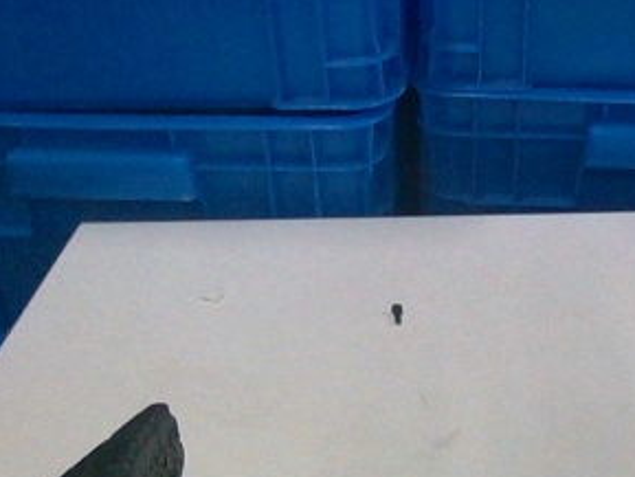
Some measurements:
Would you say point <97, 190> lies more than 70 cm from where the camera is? no
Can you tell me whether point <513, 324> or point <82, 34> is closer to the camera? point <513, 324>
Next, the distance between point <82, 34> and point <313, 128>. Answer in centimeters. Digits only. 13.0
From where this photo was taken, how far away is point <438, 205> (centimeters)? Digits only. 57.0
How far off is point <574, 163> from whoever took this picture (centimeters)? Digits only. 52.6
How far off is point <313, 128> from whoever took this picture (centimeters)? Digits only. 48.9
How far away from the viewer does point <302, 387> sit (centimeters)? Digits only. 39.7
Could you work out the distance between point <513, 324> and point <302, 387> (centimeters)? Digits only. 10.3
